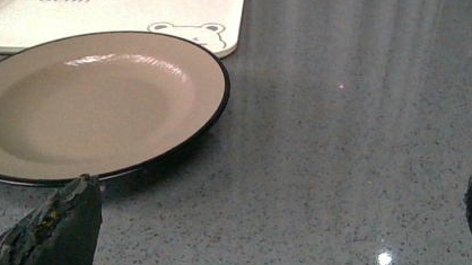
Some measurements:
Can you see if the plate located at column 103, row 105 is left of the fingertips? Write 1 for yes and 0 for no.
Answer:
1
Depth of the plate located at column 103, row 105 from the viewer? A rough figure will do.
Answer:
~39 cm
